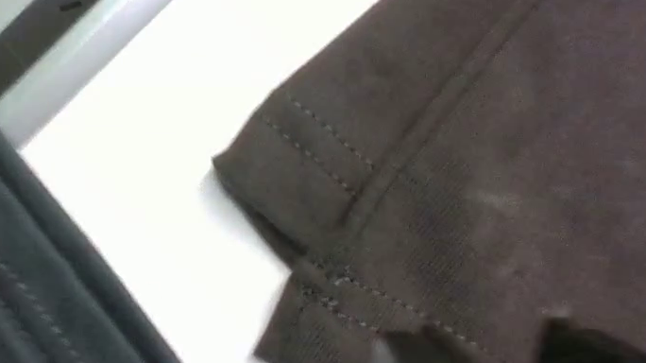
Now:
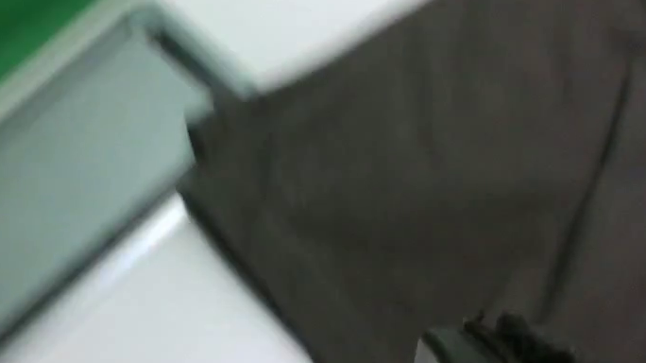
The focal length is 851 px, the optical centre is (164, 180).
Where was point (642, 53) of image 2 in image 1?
out of view
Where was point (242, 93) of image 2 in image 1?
out of view
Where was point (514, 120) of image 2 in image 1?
out of view
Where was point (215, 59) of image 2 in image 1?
out of view
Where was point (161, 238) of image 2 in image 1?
out of view
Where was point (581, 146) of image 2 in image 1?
out of view
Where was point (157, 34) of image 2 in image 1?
out of view
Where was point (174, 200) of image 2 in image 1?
out of view
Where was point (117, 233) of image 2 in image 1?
out of view
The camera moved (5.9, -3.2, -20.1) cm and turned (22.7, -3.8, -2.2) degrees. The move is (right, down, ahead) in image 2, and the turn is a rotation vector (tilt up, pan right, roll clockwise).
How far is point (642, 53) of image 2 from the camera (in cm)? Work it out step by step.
Match in image 1: out of view, so can't triangulate
Depth ≈ 37.0 cm
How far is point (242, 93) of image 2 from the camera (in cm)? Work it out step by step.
Match in image 1: out of view, so can't triangulate
Depth ≈ 40.5 cm
